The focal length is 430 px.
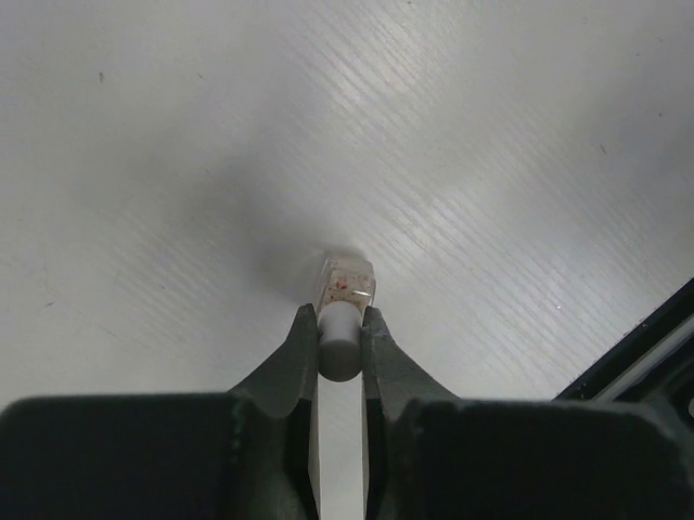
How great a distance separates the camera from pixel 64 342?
0.623 ft

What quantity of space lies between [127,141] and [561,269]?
20.0 cm

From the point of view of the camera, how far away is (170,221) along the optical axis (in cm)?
17.7

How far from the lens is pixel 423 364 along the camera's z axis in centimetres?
21.4

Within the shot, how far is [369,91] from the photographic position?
168 millimetres

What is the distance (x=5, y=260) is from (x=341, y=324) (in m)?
0.149

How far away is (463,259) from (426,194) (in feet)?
0.119

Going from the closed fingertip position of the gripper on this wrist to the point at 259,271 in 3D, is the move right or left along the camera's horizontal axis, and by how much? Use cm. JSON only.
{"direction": "left", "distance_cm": 3.8}

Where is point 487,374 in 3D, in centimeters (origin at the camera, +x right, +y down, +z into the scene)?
(7.2, 5.6, 22.1)

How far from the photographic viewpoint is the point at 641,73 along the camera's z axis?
0.177 meters

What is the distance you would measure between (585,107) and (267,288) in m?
0.158

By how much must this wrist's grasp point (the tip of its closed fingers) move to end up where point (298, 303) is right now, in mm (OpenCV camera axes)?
(-22, 0, 46)

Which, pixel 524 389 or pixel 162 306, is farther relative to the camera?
pixel 524 389

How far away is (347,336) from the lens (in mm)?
123

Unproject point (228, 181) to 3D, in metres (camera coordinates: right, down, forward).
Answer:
(-0.050, -0.035, 0.174)

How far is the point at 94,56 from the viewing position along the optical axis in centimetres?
15.4

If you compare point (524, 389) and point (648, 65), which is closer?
point (648, 65)

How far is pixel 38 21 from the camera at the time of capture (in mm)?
149

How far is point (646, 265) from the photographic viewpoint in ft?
0.688

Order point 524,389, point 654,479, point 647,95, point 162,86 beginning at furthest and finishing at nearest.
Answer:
point 524,389 > point 647,95 > point 162,86 > point 654,479

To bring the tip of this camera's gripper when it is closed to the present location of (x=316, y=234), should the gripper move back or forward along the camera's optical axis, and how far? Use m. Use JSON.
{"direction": "forward", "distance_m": 0.036}

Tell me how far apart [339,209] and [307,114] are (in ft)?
0.134

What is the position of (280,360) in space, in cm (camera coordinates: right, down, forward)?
(-1.6, 2.1, 9.6)

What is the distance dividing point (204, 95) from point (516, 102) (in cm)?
12.6

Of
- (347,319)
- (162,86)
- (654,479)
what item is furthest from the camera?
(162,86)

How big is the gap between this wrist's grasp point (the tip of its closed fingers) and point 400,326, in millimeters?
63
